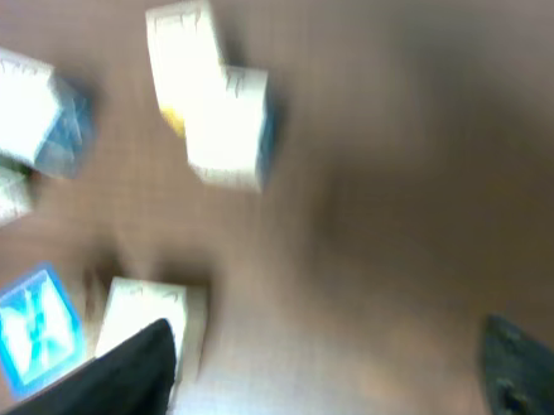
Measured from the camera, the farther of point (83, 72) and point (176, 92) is point (83, 72).
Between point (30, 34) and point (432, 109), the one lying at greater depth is point (30, 34).
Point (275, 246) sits 19.4 centimetres from the camera.
